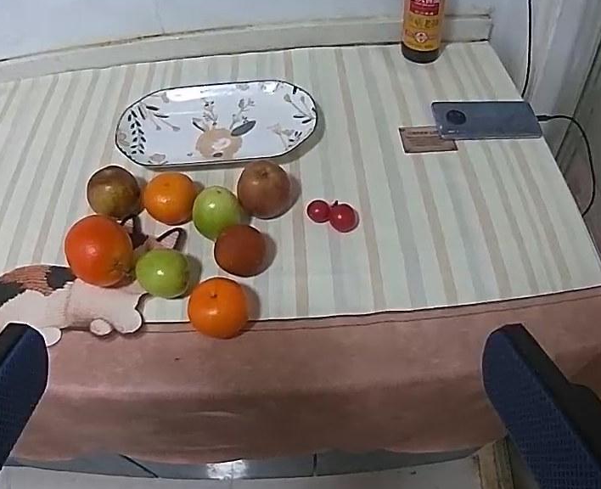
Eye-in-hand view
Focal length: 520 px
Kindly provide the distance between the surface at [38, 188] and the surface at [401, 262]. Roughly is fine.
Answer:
489 millimeters
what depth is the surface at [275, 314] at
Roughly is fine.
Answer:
551 millimeters
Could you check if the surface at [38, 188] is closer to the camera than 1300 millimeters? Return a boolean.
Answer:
true
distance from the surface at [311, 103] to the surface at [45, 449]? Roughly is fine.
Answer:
605 millimeters
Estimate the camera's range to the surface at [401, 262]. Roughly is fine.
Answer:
584 millimeters
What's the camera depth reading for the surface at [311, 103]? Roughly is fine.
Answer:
695 millimeters
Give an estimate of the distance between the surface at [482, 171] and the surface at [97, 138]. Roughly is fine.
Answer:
542 millimeters
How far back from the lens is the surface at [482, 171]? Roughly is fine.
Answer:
655 millimeters
